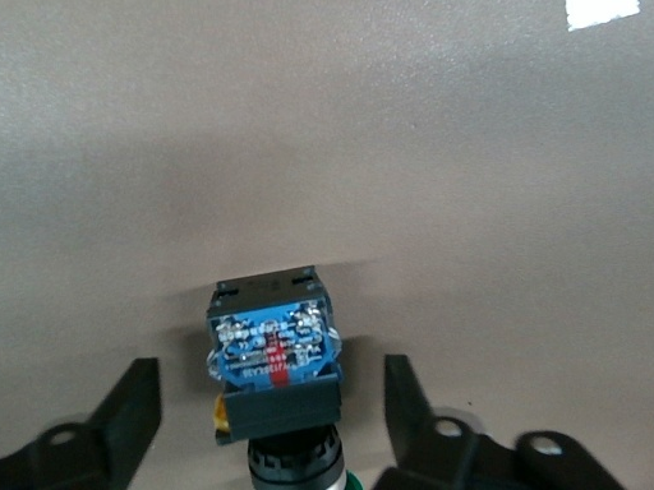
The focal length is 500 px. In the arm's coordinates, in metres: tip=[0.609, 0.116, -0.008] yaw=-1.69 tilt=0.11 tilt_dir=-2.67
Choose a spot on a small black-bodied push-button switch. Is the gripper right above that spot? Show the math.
Small black-bodied push-button switch: at (275, 369)
Where the gripper would land: (273, 376)
Error right in the image ~ 0.001 m
Error up in the image ~ 0.016 m
Image right, in the arm's axes = (cos(yaw), sin(yaw)) = (cos(-1.69), sin(-1.69)) = (-0.119, -0.993)
Image up, in the arm's axes = (-sin(yaw), cos(yaw)) = (0.993, -0.119)
Move = error right * image right + error up * image up = 0.001 * (-0.119, -0.993) + 0.016 * (0.993, -0.119) = (0.016, -0.003) m
New position = tip + move = (0.609, 0.116) + (0.016, -0.003) = (0.625, 0.113) m
Distance to move = sqrt(0.016**2 + (-0.003)**2) = 0.016 m
Lined up (within 0.02 m)? 0.016 < 0.02, so yes
